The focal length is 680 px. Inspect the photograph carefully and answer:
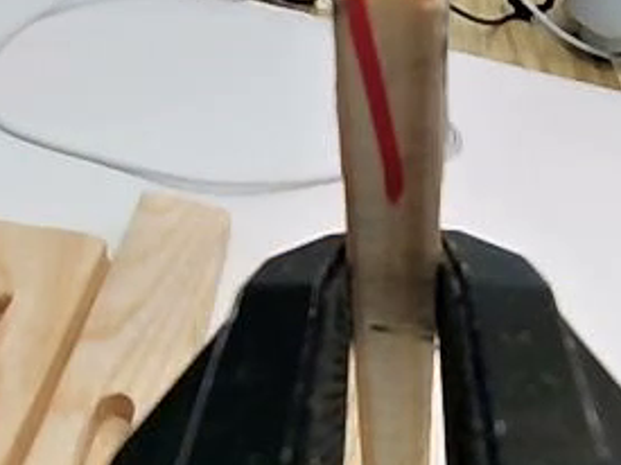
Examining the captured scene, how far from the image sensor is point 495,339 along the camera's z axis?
7.2 centimetres

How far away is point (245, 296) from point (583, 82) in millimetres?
470

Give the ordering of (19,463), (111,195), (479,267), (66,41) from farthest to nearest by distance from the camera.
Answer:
(66,41)
(111,195)
(19,463)
(479,267)

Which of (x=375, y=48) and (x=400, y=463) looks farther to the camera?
(x=400, y=463)

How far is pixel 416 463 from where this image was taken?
11.1cm

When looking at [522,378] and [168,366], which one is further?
[168,366]

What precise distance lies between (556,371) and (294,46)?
40.7 cm

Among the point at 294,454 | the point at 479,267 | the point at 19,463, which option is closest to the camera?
the point at 294,454

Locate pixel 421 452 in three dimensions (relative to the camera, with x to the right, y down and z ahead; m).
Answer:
(0.018, 0.035, 0.109)

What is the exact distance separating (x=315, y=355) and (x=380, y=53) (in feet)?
0.109

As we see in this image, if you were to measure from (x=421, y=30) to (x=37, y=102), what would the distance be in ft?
1.055

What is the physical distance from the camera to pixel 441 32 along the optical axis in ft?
0.234

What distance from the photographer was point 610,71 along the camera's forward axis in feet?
1.774

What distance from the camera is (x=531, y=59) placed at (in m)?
0.527

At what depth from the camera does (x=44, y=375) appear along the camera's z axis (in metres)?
0.209

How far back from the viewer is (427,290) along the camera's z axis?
3.54 inches

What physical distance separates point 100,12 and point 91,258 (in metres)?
0.246

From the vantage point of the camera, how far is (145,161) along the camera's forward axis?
1.087ft

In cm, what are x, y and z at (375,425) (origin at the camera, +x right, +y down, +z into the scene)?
(1.0, 3.0, 10.7)

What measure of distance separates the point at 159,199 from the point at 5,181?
73mm

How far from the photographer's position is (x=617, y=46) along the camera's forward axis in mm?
535

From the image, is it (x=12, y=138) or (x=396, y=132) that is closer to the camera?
(x=396, y=132)

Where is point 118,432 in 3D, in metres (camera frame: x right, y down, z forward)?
(-0.054, 0.057, 0.208)
